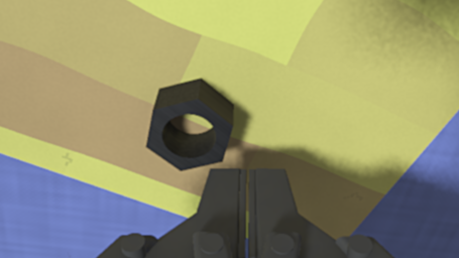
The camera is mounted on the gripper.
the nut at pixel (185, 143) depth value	4.8 inches
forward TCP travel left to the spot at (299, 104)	0.6 inches
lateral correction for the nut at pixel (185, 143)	left
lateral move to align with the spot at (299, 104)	right by 0.5 inches
